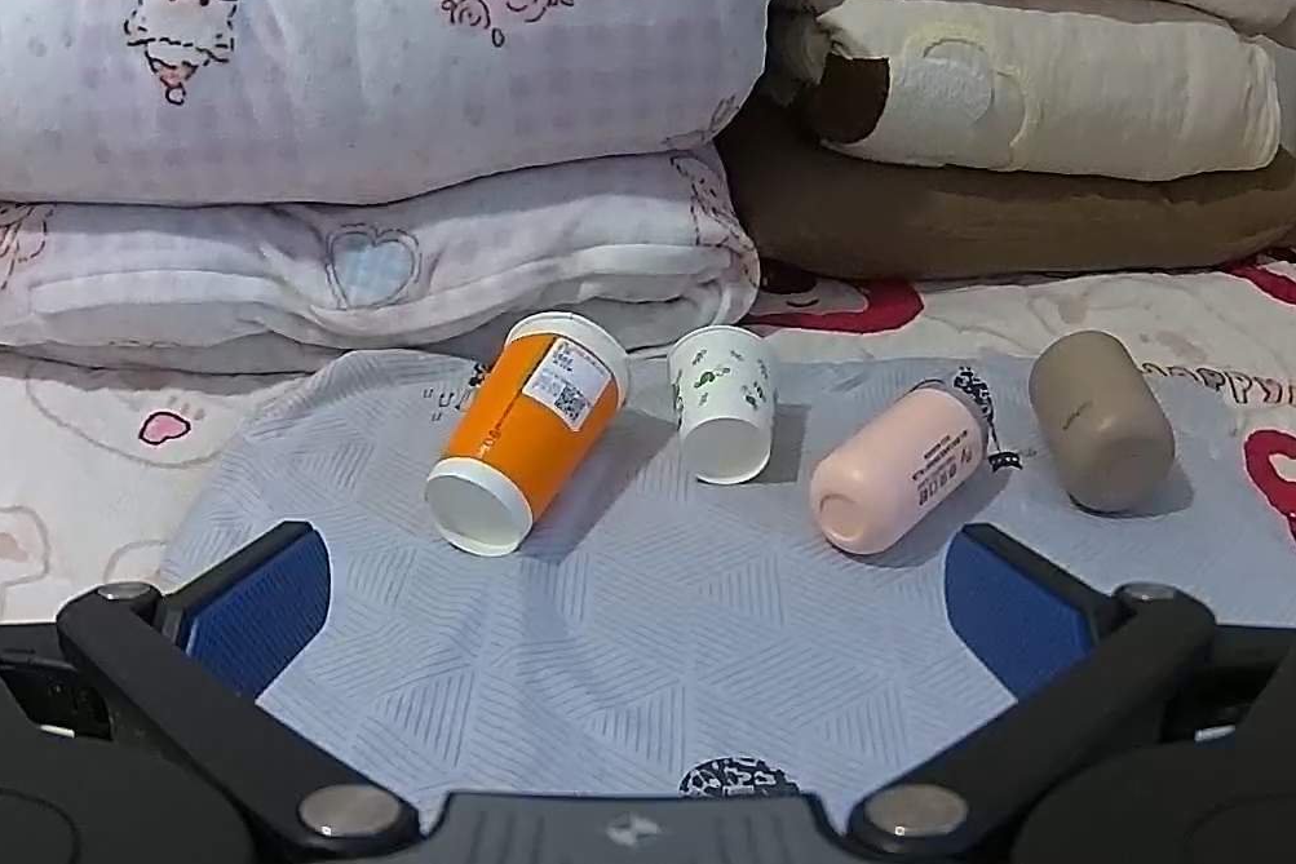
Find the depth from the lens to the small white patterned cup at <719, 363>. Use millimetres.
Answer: 587
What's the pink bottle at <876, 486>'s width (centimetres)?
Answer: 5.9
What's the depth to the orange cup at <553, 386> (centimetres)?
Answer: 54.3
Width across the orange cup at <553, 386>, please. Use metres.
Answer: 0.068
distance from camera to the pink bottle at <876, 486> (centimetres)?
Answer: 49.4
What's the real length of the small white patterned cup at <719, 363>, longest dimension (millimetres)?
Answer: 98
